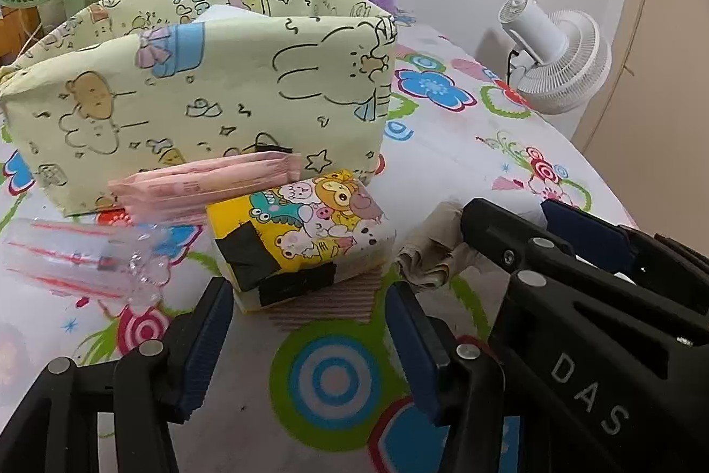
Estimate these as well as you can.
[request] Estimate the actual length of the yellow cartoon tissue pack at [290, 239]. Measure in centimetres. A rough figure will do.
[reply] ~7 centimetres
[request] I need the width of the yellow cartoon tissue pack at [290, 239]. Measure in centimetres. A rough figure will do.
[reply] ~5 centimetres
